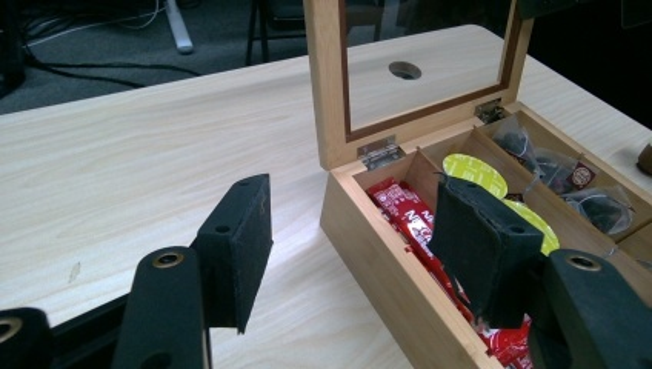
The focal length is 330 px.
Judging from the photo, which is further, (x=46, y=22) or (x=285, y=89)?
(x=46, y=22)

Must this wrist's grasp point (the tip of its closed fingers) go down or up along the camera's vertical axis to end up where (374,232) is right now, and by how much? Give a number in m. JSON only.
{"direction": "down", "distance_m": 0.024}

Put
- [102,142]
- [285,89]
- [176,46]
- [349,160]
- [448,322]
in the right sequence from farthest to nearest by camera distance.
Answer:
1. [176,46]
2. [285,89]
3. [102,142]
4. [349,160]
5. [448,322]

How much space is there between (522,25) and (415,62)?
0.118m

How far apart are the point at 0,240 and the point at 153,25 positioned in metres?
1.783

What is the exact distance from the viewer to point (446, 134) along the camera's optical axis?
0.291 m

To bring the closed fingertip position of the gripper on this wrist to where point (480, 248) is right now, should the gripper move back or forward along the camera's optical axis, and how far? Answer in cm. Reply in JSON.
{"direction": "back", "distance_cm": 3.4}

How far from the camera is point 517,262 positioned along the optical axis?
0.236 feet

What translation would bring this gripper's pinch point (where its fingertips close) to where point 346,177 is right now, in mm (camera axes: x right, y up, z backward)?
(6, 13, -132)

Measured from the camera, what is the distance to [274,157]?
13.82 inches

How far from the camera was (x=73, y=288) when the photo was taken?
244 mm

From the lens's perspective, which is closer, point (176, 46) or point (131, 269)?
point (131, 269)

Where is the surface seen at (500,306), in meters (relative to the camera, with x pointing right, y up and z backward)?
(0.040, -0.028, -0.075)

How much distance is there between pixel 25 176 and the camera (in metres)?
0.301

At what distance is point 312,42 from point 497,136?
19.9 cm

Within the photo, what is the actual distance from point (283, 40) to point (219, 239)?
72.79 inches

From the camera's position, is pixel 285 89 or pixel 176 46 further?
pixel 176 46

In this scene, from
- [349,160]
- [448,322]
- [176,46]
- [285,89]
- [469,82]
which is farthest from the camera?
[176,46]

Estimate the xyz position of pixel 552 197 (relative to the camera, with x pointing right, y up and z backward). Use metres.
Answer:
(0.177, -0.010, -0.259)

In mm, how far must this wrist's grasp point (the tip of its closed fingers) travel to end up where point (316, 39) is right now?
133

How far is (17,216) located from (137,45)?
5.212ft

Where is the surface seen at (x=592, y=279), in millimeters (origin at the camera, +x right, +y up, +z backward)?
(49, -17, -61)

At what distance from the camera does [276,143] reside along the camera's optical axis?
365 millimetres

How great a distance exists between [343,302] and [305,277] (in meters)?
0.036

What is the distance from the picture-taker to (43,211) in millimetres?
281

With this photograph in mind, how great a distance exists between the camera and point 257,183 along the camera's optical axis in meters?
0.095

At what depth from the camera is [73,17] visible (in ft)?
5.397
